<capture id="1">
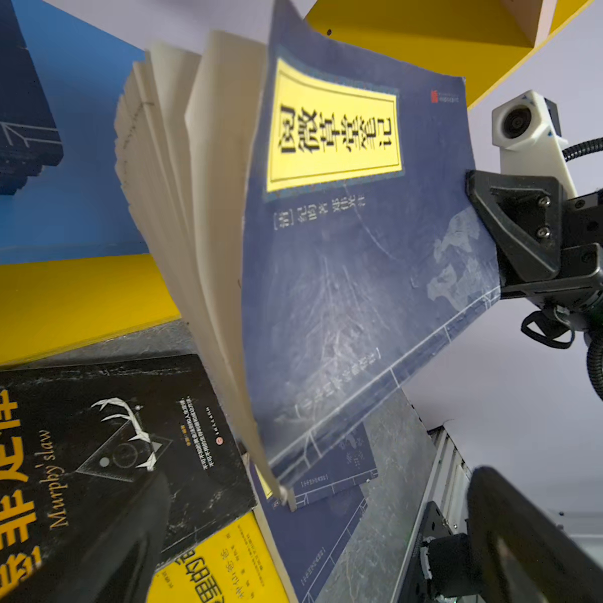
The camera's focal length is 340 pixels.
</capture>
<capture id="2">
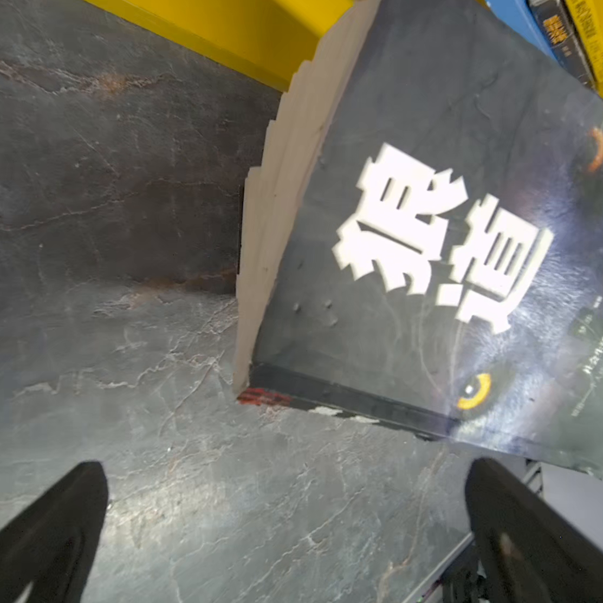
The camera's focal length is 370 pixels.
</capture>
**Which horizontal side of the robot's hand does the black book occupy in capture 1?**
left

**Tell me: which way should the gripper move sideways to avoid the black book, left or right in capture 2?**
left

